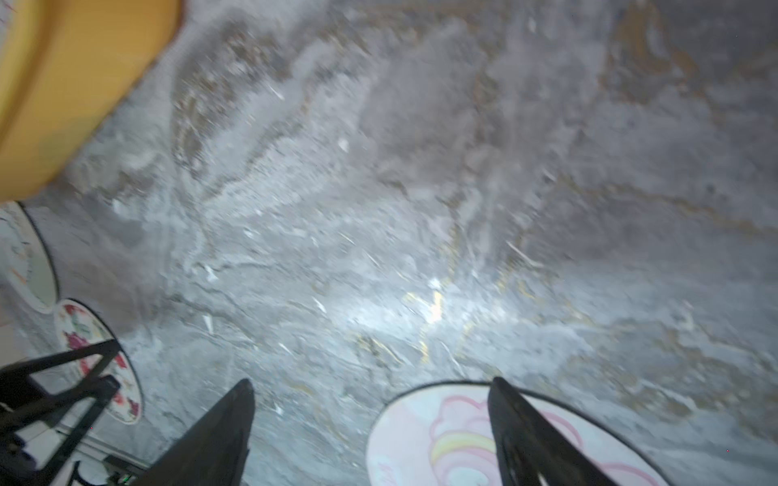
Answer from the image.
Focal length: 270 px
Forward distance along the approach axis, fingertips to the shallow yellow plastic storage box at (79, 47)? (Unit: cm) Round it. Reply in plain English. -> The remaining forward travel before the fingers are even with the shallow yellow plastic storage box at (79, 47) is 10cm.
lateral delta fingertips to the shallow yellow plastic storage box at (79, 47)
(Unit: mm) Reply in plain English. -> In the left-right direction, the shallow yellow plastic storage box at (79, 47) is displaced from the claw by 155mm left.
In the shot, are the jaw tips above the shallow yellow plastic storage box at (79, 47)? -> No.
